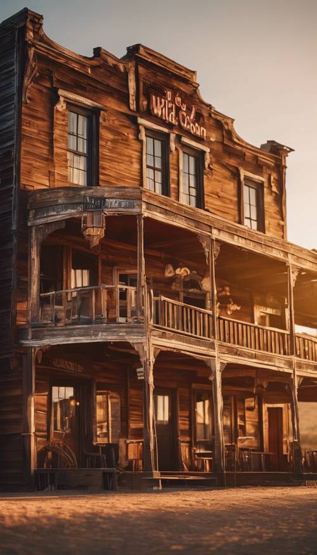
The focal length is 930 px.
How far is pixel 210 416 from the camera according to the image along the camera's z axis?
92.7ft

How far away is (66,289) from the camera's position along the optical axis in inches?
897

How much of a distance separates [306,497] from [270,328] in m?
9.17

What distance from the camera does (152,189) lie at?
26.4m

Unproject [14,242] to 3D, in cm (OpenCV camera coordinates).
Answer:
(-347, -84, 2242)

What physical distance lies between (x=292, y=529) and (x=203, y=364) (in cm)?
1488

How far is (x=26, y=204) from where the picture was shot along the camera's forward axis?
22.5m

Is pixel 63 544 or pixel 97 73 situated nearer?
pixel 63 544

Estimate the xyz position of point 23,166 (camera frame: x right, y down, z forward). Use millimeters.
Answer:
(-3321, -2735, 22953)

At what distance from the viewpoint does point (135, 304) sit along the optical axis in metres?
23.6

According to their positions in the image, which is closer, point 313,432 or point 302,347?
point 302,347

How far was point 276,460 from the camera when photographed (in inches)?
1204

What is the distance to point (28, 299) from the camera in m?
21.7

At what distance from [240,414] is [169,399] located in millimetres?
3326

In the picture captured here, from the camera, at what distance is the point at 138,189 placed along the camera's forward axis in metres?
21.8

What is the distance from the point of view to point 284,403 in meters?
31.1

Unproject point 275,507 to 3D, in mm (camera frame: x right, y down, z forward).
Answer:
(1851, 3631, 14734)

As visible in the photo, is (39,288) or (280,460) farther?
(280,460)

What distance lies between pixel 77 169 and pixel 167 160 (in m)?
3.53

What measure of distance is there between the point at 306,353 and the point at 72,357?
782 centimetres

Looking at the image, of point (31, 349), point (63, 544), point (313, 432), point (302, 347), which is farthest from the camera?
point (313, 432)

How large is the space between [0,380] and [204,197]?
896 centimetres

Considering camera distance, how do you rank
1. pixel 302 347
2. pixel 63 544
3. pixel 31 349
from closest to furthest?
pixel 63 544, pixel 31 349, pixel 302 347
